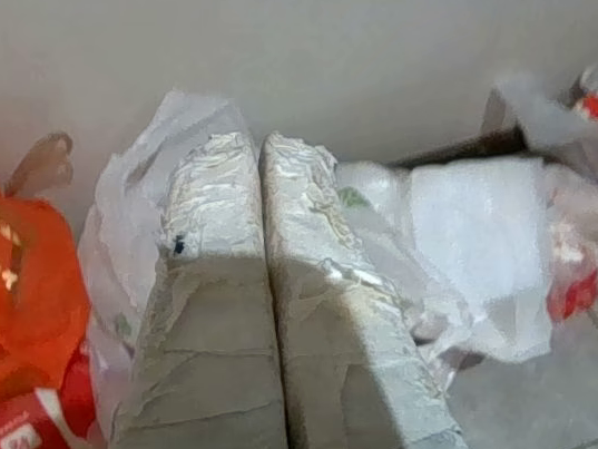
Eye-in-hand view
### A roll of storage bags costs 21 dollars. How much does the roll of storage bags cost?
21 dollars

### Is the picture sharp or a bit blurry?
It is a bit blurry, with soft, smeared detail.

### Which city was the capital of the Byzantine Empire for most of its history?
Constantinople

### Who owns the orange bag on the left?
The photo doesn't show who owns it, so I can't tell.

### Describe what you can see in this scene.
Two pale, wrinkled gripper fingers reach in from the bottom of the view and sit side by side. Around them are thin white and clear plastic bags, with an orange bag on the left and some red items near the edges. A plain grey surface fills the background.

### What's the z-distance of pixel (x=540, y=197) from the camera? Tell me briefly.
Approximately 30.5 inches.

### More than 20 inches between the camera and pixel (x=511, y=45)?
Yes.

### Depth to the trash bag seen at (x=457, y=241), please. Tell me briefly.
Approximately 29.2 inches.

